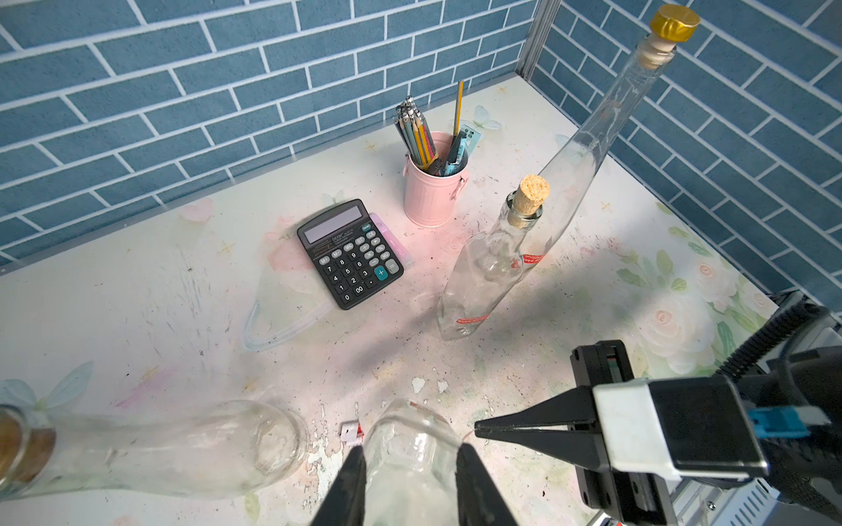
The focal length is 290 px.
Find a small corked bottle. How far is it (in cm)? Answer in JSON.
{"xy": [487, 272], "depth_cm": 28.9}
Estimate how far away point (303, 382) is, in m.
0.412
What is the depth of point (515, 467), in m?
0.389
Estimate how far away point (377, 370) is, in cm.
42.6
